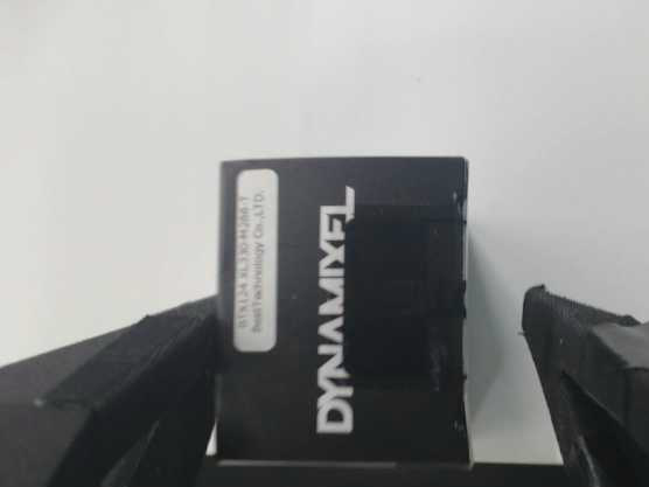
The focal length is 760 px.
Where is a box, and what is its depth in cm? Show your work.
Position in the image: (341, 291)
Endpoints: (343, 158), (343, 460)
Size in the image = 460 - 158 = 302 px
Physical size ≈ 5.7 cm
Depth = focal length × physical size / size in the image = 760 × 5.7 / 302 = 14.3 cm
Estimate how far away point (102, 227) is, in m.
0.211
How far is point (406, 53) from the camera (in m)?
0.206
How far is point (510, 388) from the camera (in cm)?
19.5
